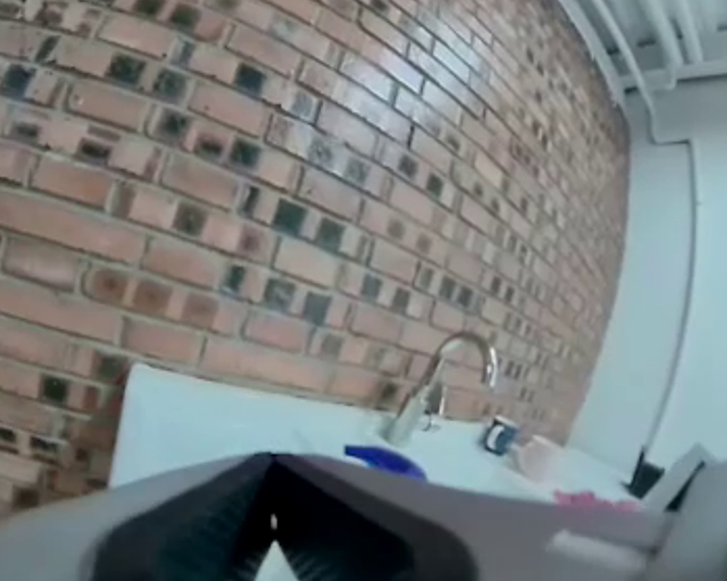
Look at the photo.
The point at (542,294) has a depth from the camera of 96.3 centimeters.
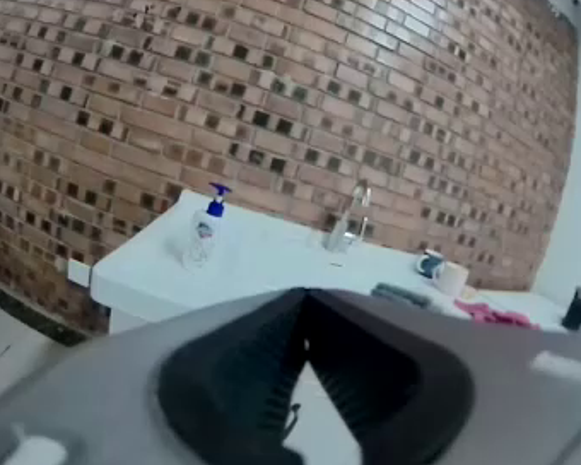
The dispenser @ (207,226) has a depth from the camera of 43.8 centimeters.
